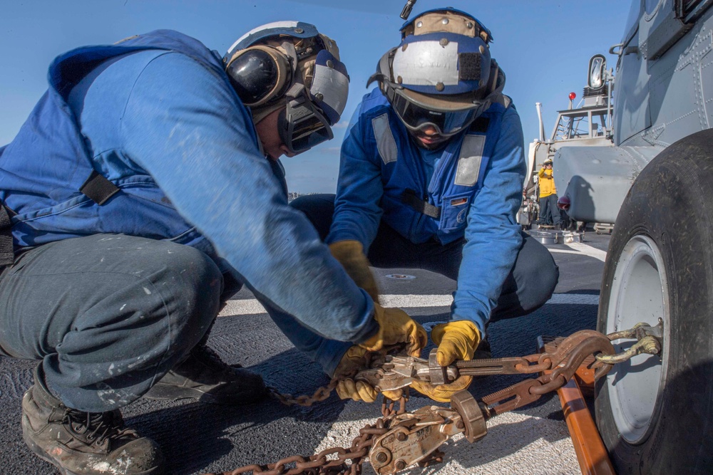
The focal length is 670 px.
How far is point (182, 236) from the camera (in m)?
1.267
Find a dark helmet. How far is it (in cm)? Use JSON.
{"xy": [290, 80], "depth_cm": 123.4}
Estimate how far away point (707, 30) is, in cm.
153.9
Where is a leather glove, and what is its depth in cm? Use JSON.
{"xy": [448, 353], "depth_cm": 123.3}
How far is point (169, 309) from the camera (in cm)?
114.7
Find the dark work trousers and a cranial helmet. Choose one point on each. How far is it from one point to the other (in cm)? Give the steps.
Dark work trousers: at (449, 258), depth ≈ 175.6 cm
Cranial helmet: at (440, 71), depth ≈ 142.0 cm
Difference in the image plane ≈ 41.3 cm
Depth difference = 175.6 − 142.0 = 33.6 cm
Distance = √(difference in the image plane² + depth difference²) = √(41.3² + 33.6²) = 53.2 cm
